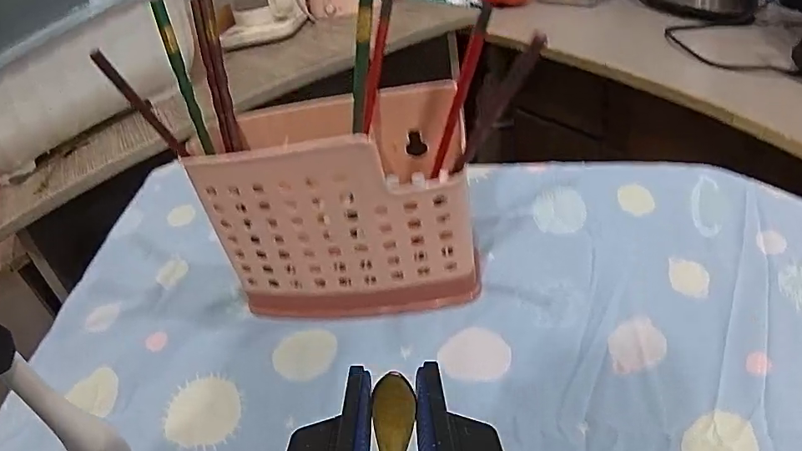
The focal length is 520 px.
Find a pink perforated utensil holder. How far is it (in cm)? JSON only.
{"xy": [315, 224], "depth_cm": 33.7}
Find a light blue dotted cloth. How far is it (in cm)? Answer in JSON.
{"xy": [667, 336], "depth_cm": 31.2}
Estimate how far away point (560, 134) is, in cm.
91.6
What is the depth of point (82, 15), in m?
0.527
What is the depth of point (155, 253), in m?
0.485
